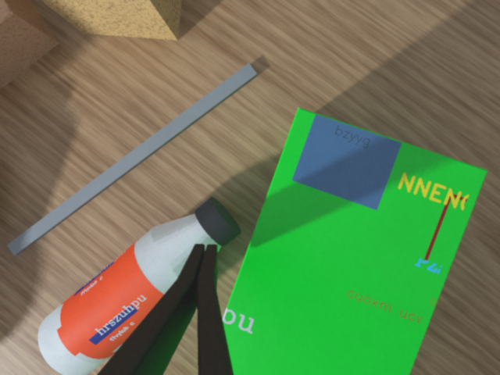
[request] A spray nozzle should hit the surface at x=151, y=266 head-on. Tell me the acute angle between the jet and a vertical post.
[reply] Approx. 10°.
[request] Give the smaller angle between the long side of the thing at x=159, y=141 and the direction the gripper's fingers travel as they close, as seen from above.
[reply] Approx. 37°.
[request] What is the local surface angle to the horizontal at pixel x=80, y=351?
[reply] Approx. 21°.
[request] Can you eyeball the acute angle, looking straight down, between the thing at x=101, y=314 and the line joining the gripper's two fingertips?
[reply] Approx. 41°.
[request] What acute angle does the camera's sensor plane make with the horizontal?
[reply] Approx. 5°.
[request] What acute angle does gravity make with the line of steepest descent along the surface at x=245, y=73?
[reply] Approx. 90°.
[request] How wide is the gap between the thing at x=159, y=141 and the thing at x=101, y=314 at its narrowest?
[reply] Approx. 48 mm.
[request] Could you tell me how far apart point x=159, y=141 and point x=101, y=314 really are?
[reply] Approx. 115 mm.
